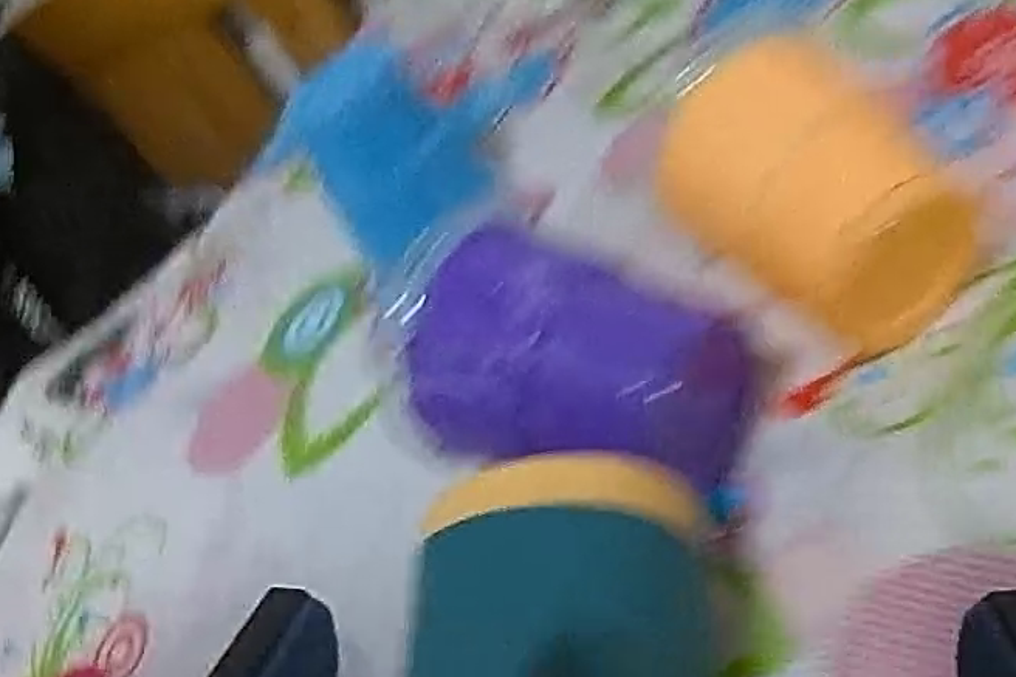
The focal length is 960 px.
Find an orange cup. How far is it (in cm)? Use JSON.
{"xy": [793, 175], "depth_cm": 23.3}
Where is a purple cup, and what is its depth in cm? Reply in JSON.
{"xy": [536, 349], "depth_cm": 22.4}
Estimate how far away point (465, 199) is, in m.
0.37
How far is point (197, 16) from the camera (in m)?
0.83
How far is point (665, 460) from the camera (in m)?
0.22
